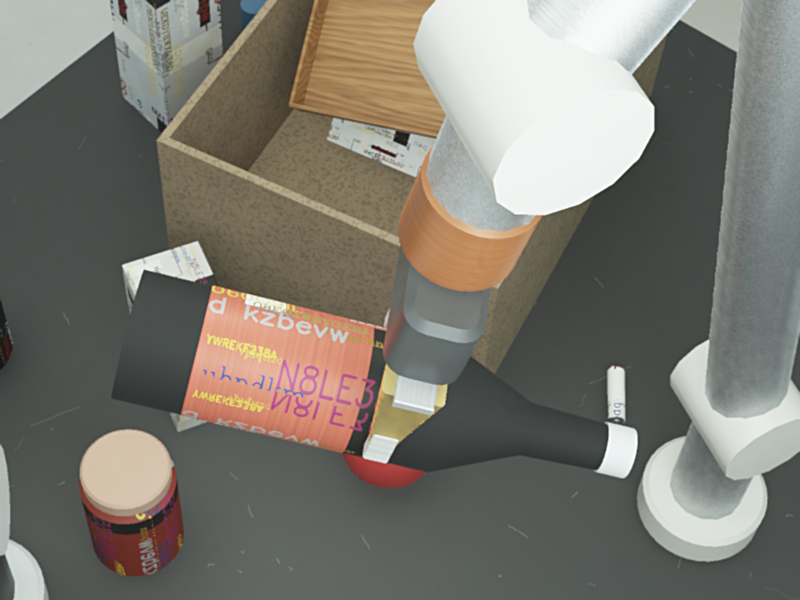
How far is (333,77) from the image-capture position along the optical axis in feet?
4.54

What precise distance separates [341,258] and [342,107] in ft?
0.57

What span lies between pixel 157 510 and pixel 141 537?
3.1cm

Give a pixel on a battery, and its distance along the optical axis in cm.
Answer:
(616, 395), 133.1 cm

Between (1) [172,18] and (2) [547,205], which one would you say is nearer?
(2) [547,205]

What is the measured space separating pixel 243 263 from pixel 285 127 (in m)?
0.20

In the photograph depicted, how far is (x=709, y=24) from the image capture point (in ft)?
8.68

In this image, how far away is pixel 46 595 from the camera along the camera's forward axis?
3.937ft

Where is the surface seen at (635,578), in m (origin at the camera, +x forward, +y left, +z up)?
(1.252, -0.186, -0.220)

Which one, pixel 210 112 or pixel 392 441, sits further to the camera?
pixel 210 112

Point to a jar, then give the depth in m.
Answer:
(131, 502), 1.139 m

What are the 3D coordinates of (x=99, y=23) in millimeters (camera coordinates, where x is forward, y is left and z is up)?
(2575, 488, 449)

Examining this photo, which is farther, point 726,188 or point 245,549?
point 245,549

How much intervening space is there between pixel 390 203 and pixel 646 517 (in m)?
0.38

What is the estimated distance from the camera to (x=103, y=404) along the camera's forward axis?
131.7cm

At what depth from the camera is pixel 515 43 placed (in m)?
0.65

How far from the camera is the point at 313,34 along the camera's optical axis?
1381 mm

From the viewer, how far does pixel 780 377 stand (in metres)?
1.07

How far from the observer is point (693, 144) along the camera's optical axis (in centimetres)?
151.2
